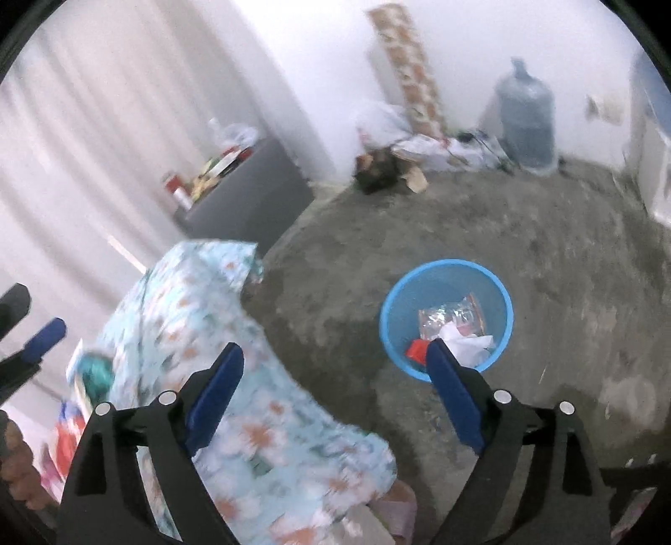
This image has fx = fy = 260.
By how much does the camera's distance to the point at (202, 157) exceed its distance to the point at (461, 308)?
[A] 1192mm [B] 613mm
B
Quick one: how much further out is the point at (195, 125) than the point at (221, 381)?
[A] 1426mm [B] 2174mm [C] 936mm
C
I want to know how far the point at (456, 163) is from the camera.
[A] 943mm [B] 3803mm [C] 1501mm [D] 2390mm
A
depth of the point at (454, 248)
[A] 348mm [B] 761mm [C] 514mm [D] 1126mm
B
Give me the direct distance from the point at (202, 157) to the point at (505, 353).
[A] 1506mm [B] 2608mm
A
